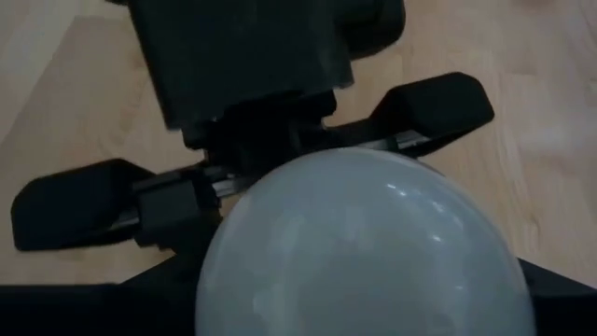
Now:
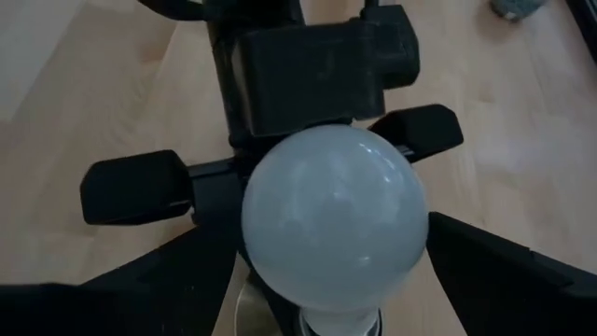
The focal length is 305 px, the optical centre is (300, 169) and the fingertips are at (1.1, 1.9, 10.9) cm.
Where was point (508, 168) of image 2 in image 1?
[560, 152]
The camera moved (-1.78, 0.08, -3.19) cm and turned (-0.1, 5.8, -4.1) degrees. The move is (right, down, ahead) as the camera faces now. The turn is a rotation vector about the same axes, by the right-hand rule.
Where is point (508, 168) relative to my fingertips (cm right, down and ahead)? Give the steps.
Match in image 1: (560, 152)
Lens distortion: small
With the camera's turn undone = (560, 152) rotated by (0.1, -5.8, 4.1) degrees = (511, 169)
Shift in x = 511 − 508 = 3 px, too small to triangulate
Depth ≈ 29.5 cm
Right of the camera ≈ 20.4 cm
Down from the camera ≈ -0.1 cm
Offset = (right, down, depth) − fingertips = (20.4, -0.1, 29.5) − (1.1, 1.9, 10.9) = (19.3, -2.0, 18.6) cm
Between the fingers? no
